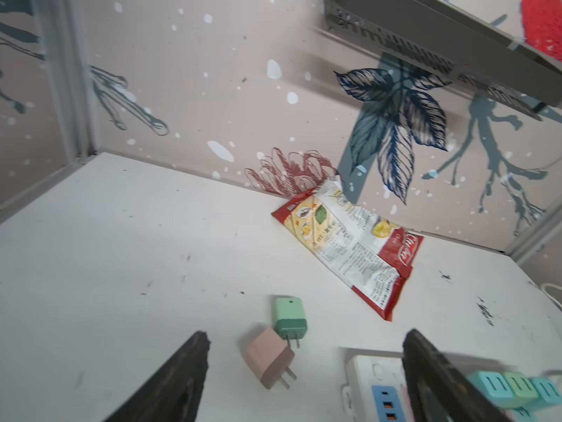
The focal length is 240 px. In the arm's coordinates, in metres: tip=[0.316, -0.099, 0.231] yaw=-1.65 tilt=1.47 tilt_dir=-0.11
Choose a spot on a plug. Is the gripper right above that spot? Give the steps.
Plug: pixel (269, 356)
Going straight down, the gripper lands: below the picture
Offset right in the picture: about 0.025 m
Offset up in the picture: about 0.089 m
Picture right, in the arm's axes = (cos(yaw), sin(yaw)) = (cos(-1.65), sin(-1.65)) = (-0.079, -0.997)
Picture up, in the arm's axes = (-sin(yaw), cos(yaw)) = (0.997, -0.079)
Move = offset right * picture right + offset up * picture up = 0.025 * (-0.079, -0.997) + 0.089 * (0.997, -0.079) = (0.087, -0.032) m
Target = tip + move = (0.316, -0.099) + (0.087, -0.032) = (0.403, -0.131) m
Length of the move = sqrt(0.087^2 + (-0.032)^2) = 0.093 m
Lined up (within 0.02 m)? 0.093 >= 0.02, so no
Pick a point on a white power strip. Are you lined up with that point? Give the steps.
White power strip: pixel (370, 371)
Going straight down, the gripper lands: below the picture
Offset right in the picture: about 0.151 m
Offset up in the picture: about 0.090 m
Picture right, in the arm's axes = (cos(yaw), sin(yaw)) = (cos(-1.65), sin(-1.65)) = (-0.079, -0.997)
Picture up, in the arm's axes = (-sin(yaw), cos(yaw)) = (0.997, -0.079)
Move = offset right * picture right + offset up * picture up = 0.151 * (-0.079, -0.997) + 0.090 * (0.997, -0.079) = (0.078, -0.158) m
Target = tip + move = (0.316, -0.099) + (0.078, -0.158) = (0.394, -0.257) m
Length of the move = sqrt(0.078^2 + (-0.158)^2) = 0.176 m
Lined up (within 0.02 m)? 0.176 >= 0.02, so no
